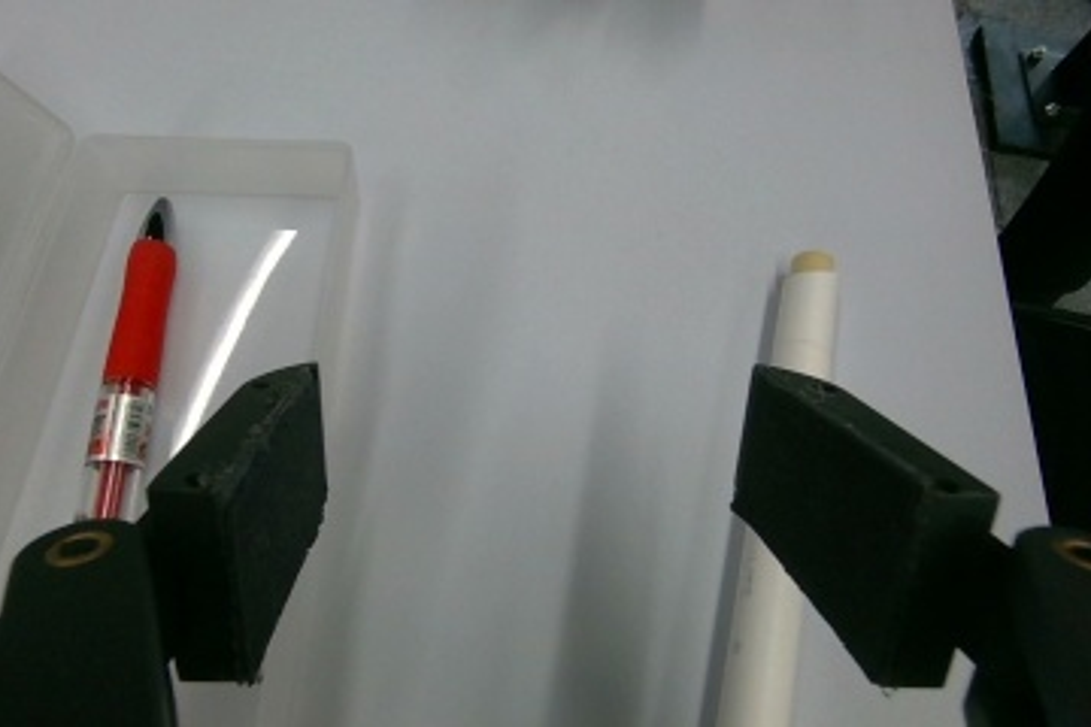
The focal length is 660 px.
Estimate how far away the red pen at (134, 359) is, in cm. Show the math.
Physical size ≈ 1.1 cm
Endpoints: (107, 354), (158, 364)
Size in the image = sqrt((158 - 107)^2 + (364 - 354)^2) = 52 px
Distance = focal length * physical size / size in the image = 660 * 1.1 / 52 = 14.0 cm
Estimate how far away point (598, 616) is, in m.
0.136
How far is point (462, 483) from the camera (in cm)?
14.8
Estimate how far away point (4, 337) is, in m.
0.156
